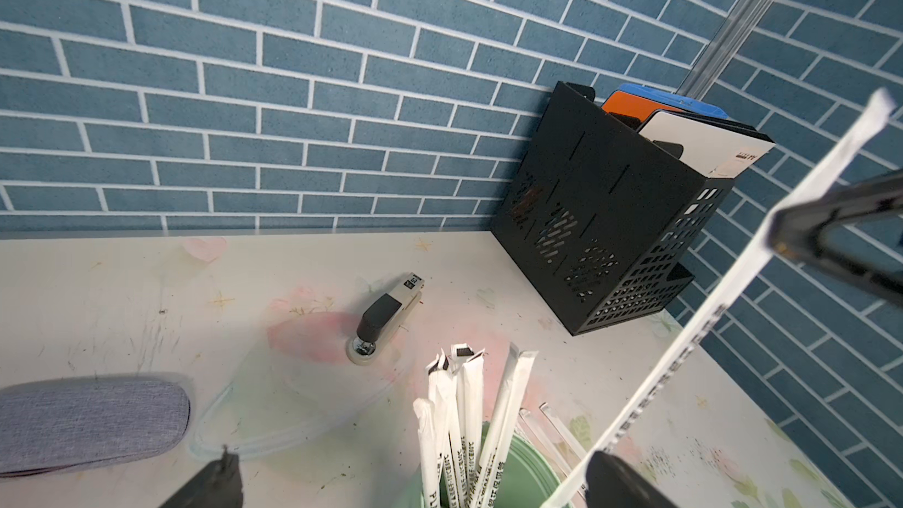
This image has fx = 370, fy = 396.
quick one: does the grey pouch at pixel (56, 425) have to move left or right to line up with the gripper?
right
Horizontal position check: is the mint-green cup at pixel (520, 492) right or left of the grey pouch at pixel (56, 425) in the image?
right
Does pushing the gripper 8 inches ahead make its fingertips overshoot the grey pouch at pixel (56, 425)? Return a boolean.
true
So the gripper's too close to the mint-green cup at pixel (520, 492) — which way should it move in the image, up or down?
up
